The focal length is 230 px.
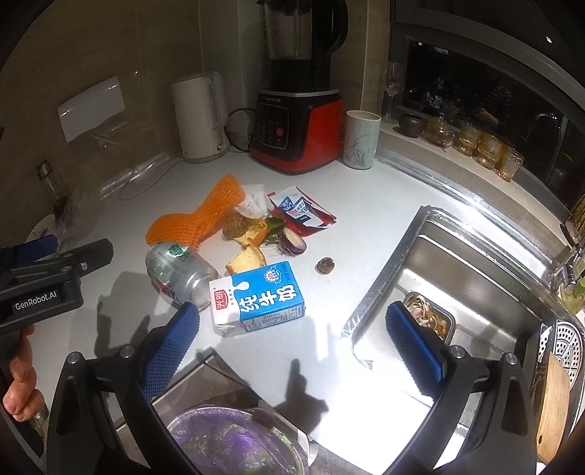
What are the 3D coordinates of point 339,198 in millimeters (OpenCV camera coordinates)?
(98, -87, 452)

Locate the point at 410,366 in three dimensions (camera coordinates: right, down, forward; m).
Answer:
(0.053, 0.056, 0.078)

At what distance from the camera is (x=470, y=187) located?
42.1 cm

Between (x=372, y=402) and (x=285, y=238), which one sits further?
(x=285, y=238)

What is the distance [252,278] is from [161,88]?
62.7 cm

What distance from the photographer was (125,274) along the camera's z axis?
1.042 feet

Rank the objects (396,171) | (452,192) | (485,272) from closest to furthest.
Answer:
(485,272) < (452,192) < (396,171)

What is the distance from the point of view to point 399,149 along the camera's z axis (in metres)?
0.516

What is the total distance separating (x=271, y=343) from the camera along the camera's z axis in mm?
254

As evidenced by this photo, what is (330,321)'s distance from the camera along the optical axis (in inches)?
10.75

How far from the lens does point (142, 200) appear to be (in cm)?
47.3

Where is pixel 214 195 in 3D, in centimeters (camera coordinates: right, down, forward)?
(-12.8, -7.5, 35.6)

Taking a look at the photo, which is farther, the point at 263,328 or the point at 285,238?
the point at 285,238

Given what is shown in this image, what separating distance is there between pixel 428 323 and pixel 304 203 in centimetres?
41.4

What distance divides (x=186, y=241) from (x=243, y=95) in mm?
436

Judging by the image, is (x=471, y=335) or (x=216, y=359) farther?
(x=471, y=335)

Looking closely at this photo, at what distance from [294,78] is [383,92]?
0.337m

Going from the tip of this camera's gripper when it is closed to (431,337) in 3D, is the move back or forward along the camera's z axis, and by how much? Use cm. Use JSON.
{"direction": "back", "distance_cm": 5.3}

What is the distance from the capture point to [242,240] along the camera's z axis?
1.188 feet

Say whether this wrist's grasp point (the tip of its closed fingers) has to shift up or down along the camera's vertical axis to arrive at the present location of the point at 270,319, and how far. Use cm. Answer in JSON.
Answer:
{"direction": "down", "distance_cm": 5.5}

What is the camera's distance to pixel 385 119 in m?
0.584

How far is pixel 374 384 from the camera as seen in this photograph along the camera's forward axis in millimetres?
212

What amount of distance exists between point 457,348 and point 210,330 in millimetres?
273

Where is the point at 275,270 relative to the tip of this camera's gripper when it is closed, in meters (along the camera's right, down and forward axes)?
(-0.021, 0.000, 0.147)

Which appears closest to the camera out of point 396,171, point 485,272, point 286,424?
point 286,424

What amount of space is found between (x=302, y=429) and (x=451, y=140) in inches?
26.74

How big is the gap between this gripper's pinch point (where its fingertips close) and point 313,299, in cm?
17.5
